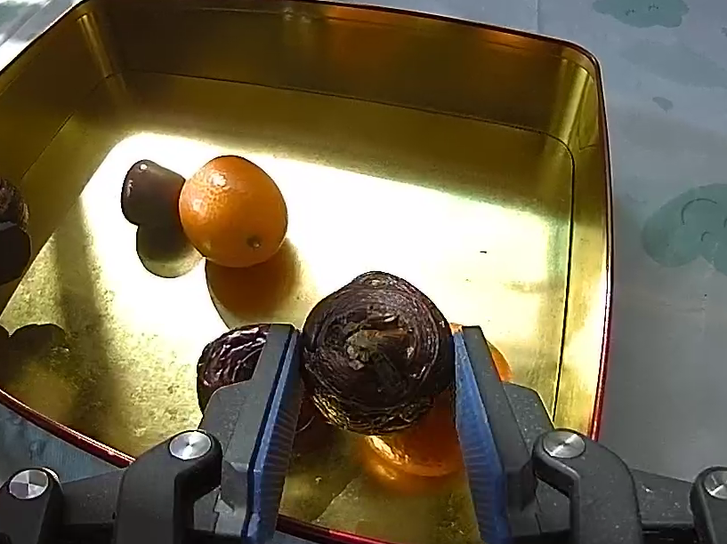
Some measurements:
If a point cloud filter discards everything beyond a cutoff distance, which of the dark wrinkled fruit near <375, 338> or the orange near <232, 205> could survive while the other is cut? the dark wrinkled fruit
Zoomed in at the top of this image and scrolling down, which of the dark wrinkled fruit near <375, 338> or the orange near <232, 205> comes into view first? the orange
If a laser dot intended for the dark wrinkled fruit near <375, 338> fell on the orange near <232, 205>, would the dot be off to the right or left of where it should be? left
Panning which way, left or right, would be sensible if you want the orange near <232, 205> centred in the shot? left
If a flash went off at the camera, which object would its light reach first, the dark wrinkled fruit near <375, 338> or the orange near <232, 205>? the dark wrinkled fruit
